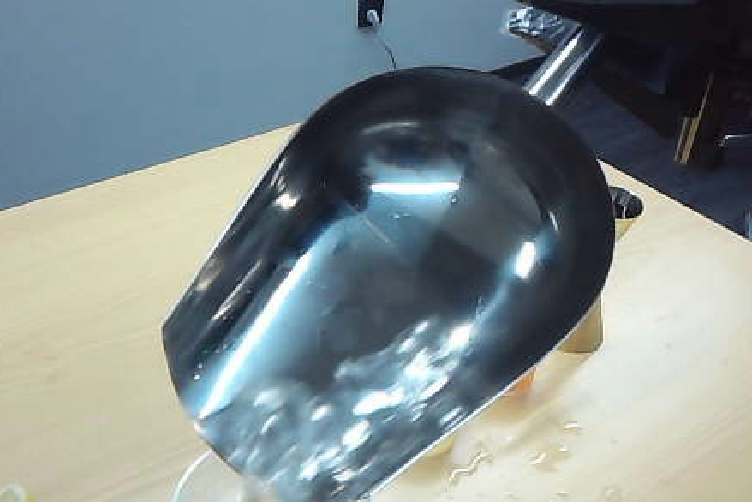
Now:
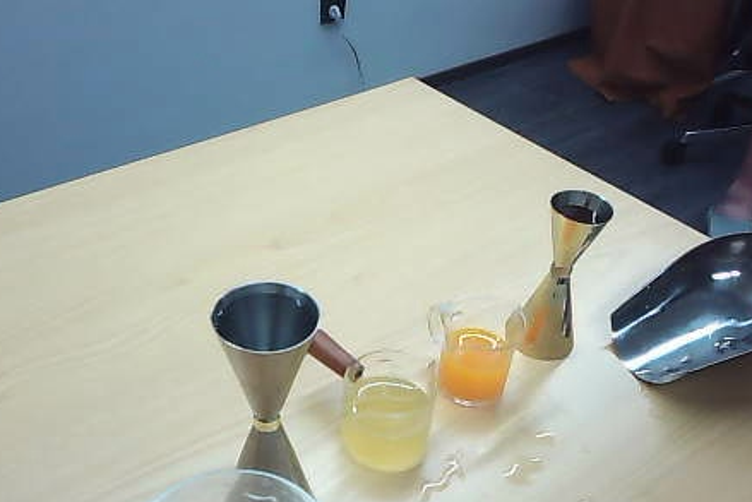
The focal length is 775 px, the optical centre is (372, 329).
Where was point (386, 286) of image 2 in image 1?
hidden
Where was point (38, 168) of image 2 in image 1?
[82, 168]
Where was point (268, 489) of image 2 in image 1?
moved
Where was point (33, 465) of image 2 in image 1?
[81, 441]
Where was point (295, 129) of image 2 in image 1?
hidden
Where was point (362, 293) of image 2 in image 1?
hidden
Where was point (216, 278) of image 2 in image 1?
hidden
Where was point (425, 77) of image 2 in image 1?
hidden
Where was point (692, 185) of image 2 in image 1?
[730, 190]
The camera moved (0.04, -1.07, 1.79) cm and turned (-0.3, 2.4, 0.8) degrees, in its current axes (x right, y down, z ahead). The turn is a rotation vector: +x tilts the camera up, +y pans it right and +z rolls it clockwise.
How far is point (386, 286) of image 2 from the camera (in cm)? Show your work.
Match in image 1: hidden, so can't triangulate
Depth by eye ≈ 65.5 cm
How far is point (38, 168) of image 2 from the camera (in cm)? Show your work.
Match in image 1: (82, 168)
Lens distortion: small
Without the rotation = (82, 168) rotated by (0.3, -2.4, -0.8) degrees = (42, 165)
Parallax in x = 42 - 38 = 4 px, too small to triangulate
Depth by eye ≈ 189.5 cm
